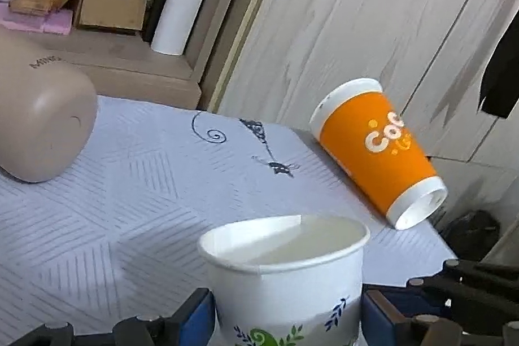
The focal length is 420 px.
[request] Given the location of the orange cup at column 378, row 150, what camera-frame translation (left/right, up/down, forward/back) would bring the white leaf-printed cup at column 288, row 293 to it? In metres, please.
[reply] 0.082 m right; 0.073 m up; 0.245 m forward.
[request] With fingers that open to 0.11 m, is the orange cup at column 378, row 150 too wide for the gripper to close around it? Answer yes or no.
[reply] No.
